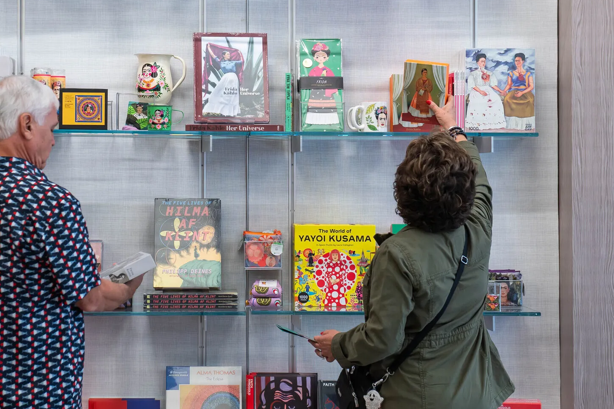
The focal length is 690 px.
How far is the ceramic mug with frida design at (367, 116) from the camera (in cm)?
266.8
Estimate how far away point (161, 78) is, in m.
2.676
